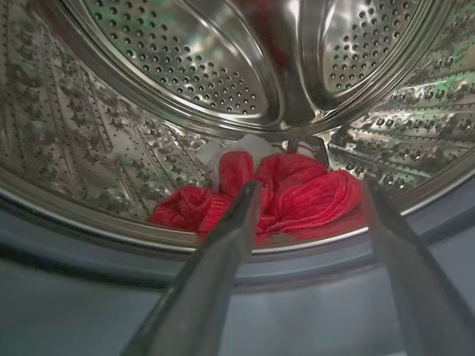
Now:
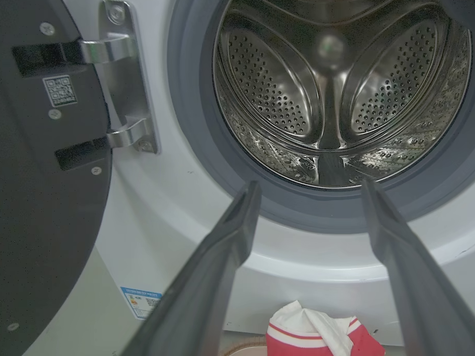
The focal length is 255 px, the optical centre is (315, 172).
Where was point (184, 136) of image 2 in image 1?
out of view
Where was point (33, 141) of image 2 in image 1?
out of view
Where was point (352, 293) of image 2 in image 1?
out of view
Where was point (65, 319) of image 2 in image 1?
out of view
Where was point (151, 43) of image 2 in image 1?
out of view
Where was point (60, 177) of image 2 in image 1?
out of view
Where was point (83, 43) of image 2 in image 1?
out of view
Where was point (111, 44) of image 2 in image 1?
out of view
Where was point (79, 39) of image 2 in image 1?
out of view
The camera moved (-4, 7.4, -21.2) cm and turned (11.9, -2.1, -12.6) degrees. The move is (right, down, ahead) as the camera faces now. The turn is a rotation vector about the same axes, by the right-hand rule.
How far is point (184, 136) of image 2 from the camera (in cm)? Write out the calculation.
In image 1: out of view, so can't triangulate
Depth ≈ 27.4 cm
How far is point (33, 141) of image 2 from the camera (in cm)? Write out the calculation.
In image 1: out of view, so can't triangulate
Depth ≈ 17.6 cm
